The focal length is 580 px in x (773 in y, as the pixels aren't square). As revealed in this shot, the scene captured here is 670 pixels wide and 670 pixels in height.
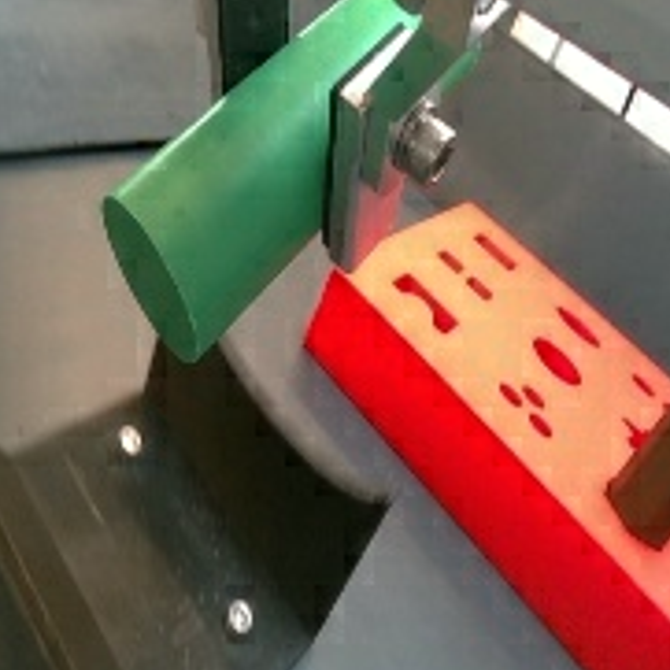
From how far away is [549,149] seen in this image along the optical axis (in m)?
0.577

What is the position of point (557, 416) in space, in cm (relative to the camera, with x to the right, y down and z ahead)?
(13.0, 3.6, 35.9)

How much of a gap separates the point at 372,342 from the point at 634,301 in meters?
0.323

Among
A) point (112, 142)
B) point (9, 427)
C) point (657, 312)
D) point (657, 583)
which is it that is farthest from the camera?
point (657, 312)

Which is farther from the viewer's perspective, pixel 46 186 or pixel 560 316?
pixel 560 316

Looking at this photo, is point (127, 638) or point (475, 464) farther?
point (475, 464)

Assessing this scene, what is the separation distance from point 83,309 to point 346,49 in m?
0.227

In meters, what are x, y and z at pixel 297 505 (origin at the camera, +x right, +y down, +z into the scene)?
(-0.015, 0.051, 0.234)

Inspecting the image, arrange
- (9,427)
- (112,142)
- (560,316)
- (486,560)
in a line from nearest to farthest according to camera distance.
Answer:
1. (9,427)
2. (486,560)
3. (112,142)
4. (560,316)

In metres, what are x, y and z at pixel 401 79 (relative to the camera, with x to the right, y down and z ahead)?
(0.012, -0.036, 0.109)

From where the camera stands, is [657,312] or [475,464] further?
[657,312]

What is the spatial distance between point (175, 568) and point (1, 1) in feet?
0.981

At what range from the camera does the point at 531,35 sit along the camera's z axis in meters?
0.601

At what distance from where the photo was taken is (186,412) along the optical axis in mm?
264

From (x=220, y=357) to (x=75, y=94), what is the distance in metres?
0.233

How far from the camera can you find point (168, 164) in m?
0.111

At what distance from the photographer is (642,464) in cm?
31.4

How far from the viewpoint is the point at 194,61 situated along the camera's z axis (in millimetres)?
473

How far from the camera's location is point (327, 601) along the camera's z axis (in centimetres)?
23.5

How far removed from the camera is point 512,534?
32.5cm

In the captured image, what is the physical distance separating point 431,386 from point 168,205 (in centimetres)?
24.5

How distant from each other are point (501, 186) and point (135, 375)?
16.98 inches

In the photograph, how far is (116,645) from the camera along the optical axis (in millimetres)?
204
